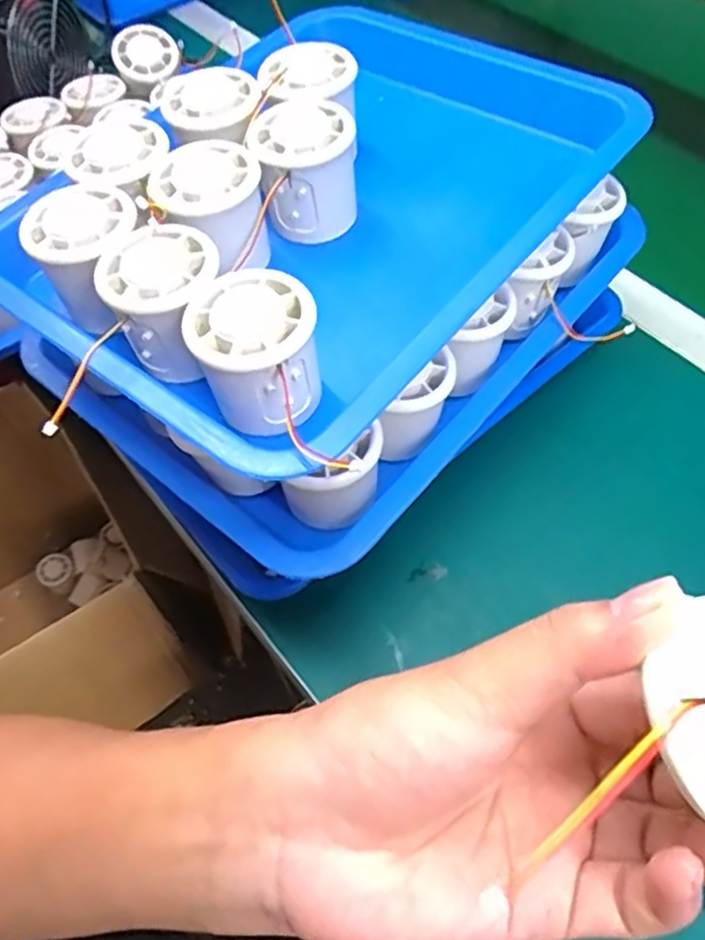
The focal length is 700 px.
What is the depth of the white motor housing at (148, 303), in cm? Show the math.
Edges: (167, 223), (166, 382)
Real size ~ 7.8 cm
Size in pixels = sqrt((167 - 166)**2 + (382 - 223)**2) = 159 px
Depth = focal length * real size / size in pixels = 700 * 7.8 / 159 = 34.3 cm
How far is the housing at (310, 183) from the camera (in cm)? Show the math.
Edges: (302, 98), (302, 245)
Real size ~ 8.3 cm
Size in pixels = 245 - 98 = 147 px
Depth = focal length * real size / size in pixels = 700 * 8.3 / 147 = 39.5 cm
